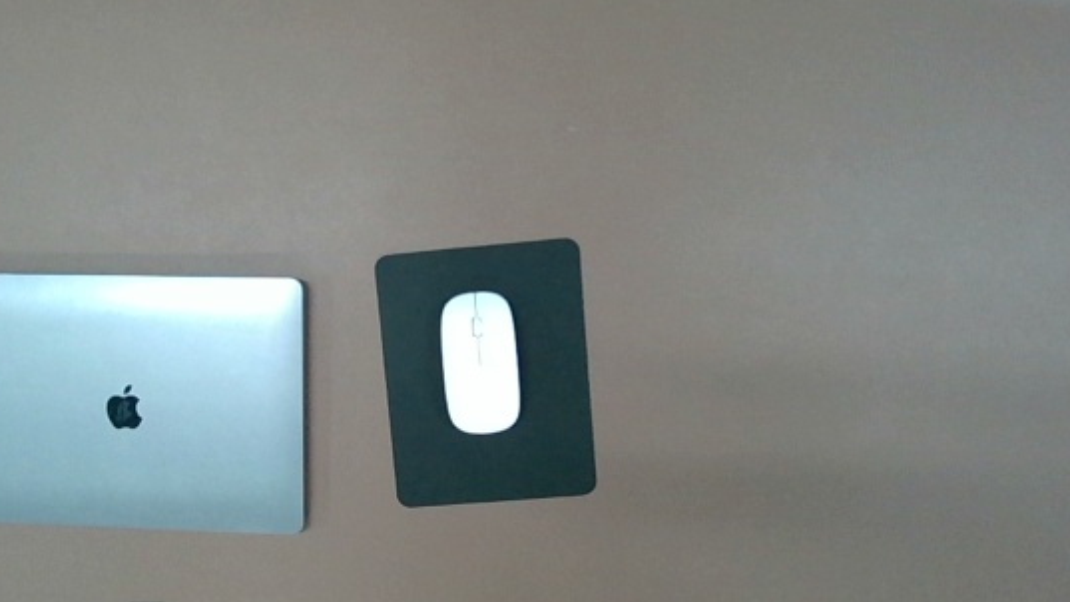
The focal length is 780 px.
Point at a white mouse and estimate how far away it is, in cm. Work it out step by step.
Position in the image: (479, 327)
Edge pixels: (474, 291), (486, 432)
Apparent size = √((486 - 474)² + (432 - 291)²) = 142 px
True size ≈ 11.2 cm
Distance from the camera = focal length · true size / apparent size = 780 · 11.2 / 142 = 61.5 cm
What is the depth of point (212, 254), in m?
0.631
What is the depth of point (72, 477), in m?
0.648
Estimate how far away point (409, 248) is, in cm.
62.2
